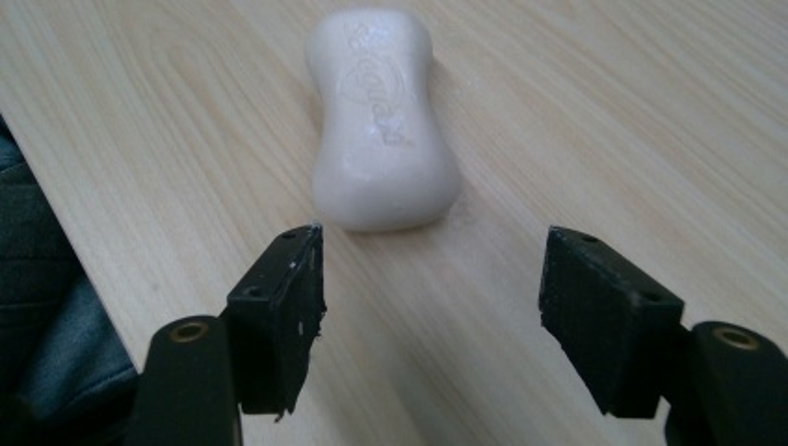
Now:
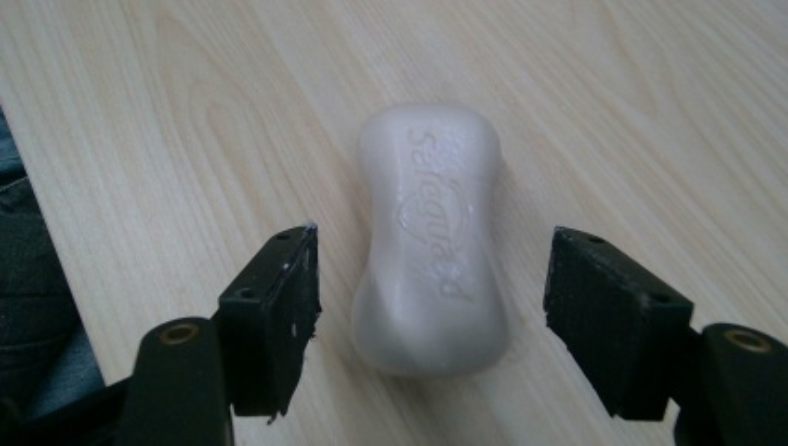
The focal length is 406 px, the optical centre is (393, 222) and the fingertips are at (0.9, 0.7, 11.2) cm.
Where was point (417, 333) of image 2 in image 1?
[364, 176]
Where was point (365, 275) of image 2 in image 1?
[320, 153]
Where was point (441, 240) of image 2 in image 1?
[380, 102]
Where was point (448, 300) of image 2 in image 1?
[392, 146]
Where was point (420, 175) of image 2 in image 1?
[357, 55]
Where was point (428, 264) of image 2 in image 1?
[371, 120]
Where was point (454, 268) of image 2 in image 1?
[394, 121]
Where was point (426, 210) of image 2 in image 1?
[365, 81]
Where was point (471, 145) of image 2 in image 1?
[400, 29]
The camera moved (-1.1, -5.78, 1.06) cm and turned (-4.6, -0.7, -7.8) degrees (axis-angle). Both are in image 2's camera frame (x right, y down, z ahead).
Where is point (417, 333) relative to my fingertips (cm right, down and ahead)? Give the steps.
Same point in image 1: (364, 176)
Lens distortion: small
With the camera's turn undone = (364, 176) rotated by (4.6, 0.7, 7.8) degrees = (377, 140)
Shift in y = 140 − 333 = -193 px
Pixels from centre = 140 − 222 = -82 px
Depth = (focal length × move down − pixels from centre × move ahead) / shift = (406 × (-5.78) − (-82) × 1.06) / (-193) = (-2346.68 − (-86.92)) / (-193) = -2259.76 / (-193) = 11.7 cm
Right of the camera = (x − centre x) × depth / focal length = (417 − 393) × 11.7 / 406 = 0.7 cm
Down from the camera = (y − centre y) × depth / focal length = (333 − 222) × 11.7 / 406 = 3.2 cm
From the fingertips = (right, down, depth) − fingertips = (0.7, 3.2, 11.7) − (0.9, 0.7, 11.2) = (-0.2, 2.5, 0.5) cm
Between the fingers? no
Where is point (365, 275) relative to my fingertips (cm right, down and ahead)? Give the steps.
Same point in image 1: (320, 153)
Lens distortion: small
With the camera's turn undone = (320, 153) rotated by (4.6, 0.7, 7.8) degrees = (336, 110)
Shift in y = 110 − 275 = -165 px
Pixels from centre = 110 − 222 = -112 px
Depth = (focal length × move down − pixels from centre × move ahead) / shift = (406 × (-5.78) − (-112) × 1.06) / (-165) = (-2346.68 − (-118.72)) / (-165) = -2227.96 / (-165) = 13.5 cm
Right of the camera = (x − centre x) × depth / focal length = (365 − 393) × 13.5 / 406 = -0.9 cm
Down from the camera = (y − centre y) × depth / focal length = (275 − 222) × 13.5 / 406 = 1.8 cm
From the fingertips = (right, down, depth) − fingertips = (-0.9, 1.8, 13.5) − (0.9, 0.7, 11.2) = (-1.8, 1.1, 2.3) cm
Between the fingers? no
